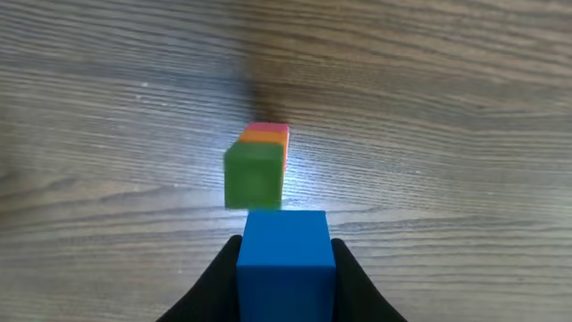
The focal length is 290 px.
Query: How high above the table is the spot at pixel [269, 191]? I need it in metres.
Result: 0.101 m
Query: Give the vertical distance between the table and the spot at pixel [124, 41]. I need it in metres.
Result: 0.000 m
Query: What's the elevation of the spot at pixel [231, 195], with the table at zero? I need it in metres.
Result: 0.100 m
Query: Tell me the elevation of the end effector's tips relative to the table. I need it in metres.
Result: 0.138 m
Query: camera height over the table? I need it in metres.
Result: 0.225 m
